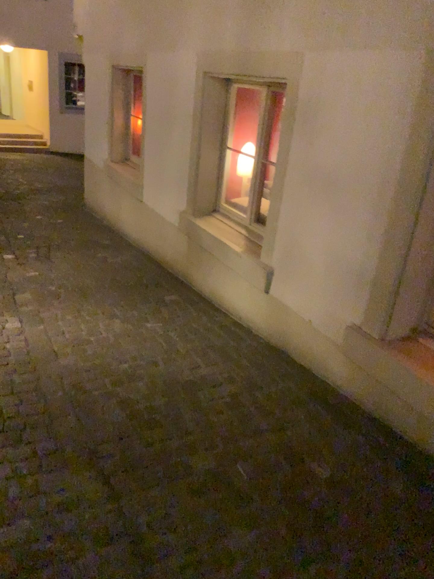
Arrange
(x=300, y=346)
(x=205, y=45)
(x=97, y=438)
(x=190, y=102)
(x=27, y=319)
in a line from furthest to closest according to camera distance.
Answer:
(x=190, y=102) > (x=205, y=45) > (x=27, y=319) > (x=300, y=346) > (x=97, y=438)

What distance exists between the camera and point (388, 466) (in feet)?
6.13

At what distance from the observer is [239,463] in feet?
6.11

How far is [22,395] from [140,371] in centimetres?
58

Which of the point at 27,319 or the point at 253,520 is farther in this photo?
the point at 27,319

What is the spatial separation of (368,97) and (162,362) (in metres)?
1.66

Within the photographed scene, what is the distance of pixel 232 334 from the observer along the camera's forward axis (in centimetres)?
301

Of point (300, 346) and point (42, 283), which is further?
point (42, 283)

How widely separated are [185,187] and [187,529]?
2731 mm

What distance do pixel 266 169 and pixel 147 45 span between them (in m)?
2.03

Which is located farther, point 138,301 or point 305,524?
point 138,301

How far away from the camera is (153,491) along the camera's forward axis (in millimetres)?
1723

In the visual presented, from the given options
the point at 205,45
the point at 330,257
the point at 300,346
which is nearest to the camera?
the point at 330,257

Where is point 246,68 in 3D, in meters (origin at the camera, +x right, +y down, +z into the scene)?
(0.18, -1.31, 2.94)

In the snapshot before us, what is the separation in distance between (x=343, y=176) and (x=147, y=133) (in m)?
2.69

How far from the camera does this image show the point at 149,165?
450 centimetres

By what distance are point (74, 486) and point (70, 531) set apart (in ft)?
0.67

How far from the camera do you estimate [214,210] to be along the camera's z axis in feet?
12.6

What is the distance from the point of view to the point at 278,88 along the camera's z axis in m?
2.98

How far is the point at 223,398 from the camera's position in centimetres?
231

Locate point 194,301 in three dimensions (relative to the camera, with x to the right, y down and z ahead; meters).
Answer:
(-0.16, 0.13, 3.56)

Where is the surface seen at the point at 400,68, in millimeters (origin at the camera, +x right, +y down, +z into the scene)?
(728, -852, 1907)

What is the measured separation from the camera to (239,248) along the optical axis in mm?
3105
